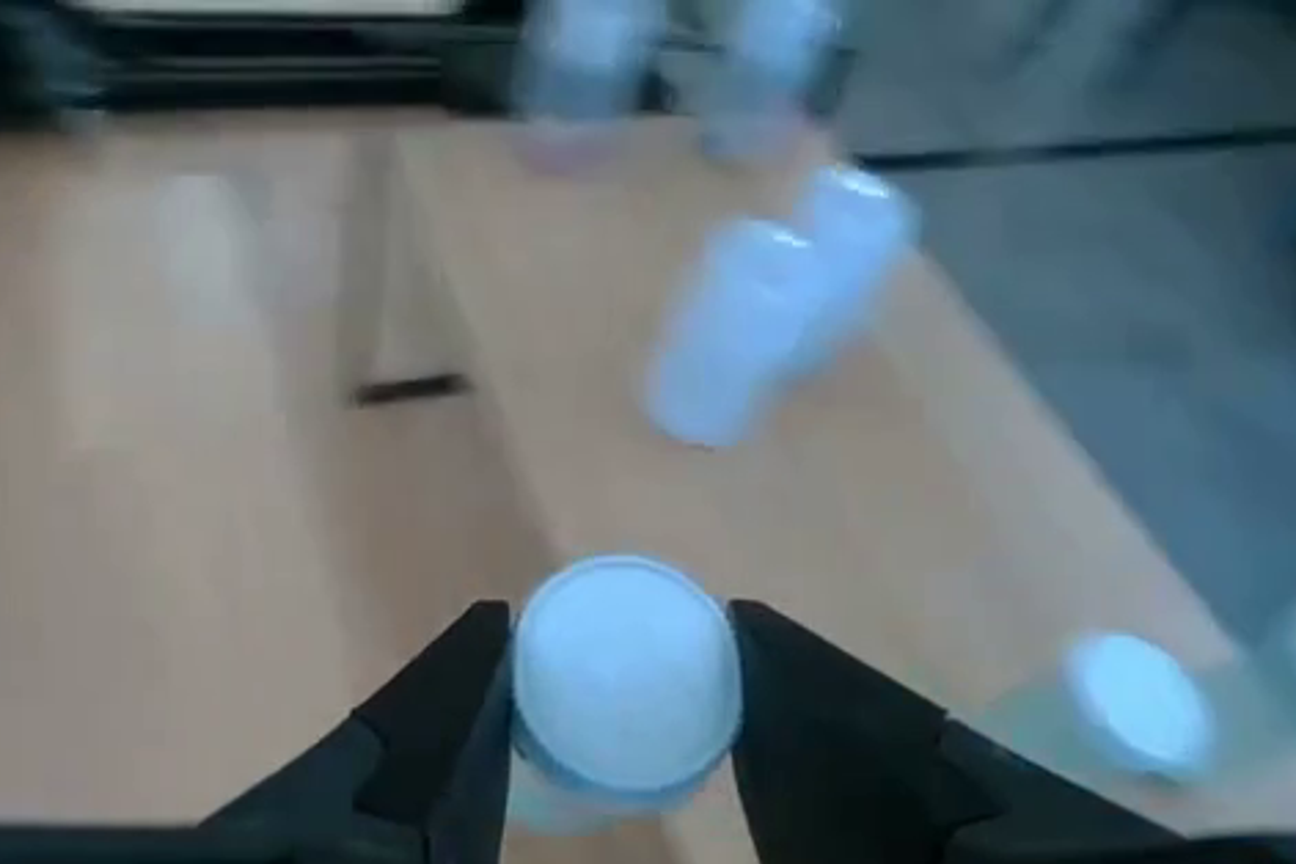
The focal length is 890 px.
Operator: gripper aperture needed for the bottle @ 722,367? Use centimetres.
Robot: I'd put it at 3.4 centimeters.
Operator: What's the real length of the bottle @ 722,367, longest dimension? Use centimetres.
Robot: close to 6.6 centimeters
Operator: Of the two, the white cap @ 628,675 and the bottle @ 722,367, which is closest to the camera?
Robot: The white cap is closer.
